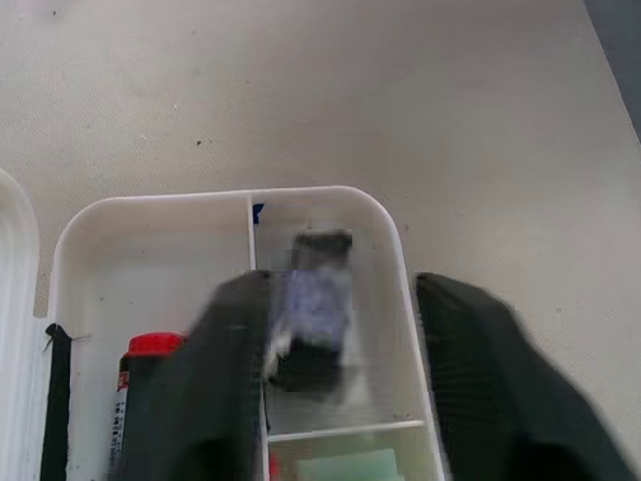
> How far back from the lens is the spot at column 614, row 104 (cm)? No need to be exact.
approx. 20 centimetres
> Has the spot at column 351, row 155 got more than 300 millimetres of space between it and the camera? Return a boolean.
false
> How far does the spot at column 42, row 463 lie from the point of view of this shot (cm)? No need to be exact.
approx. 13 centimetres
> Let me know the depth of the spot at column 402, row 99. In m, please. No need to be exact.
approx. 0.19 metres
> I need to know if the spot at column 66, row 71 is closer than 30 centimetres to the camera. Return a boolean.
true
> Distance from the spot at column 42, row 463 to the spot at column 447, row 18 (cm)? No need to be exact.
approx. 21 centimetres
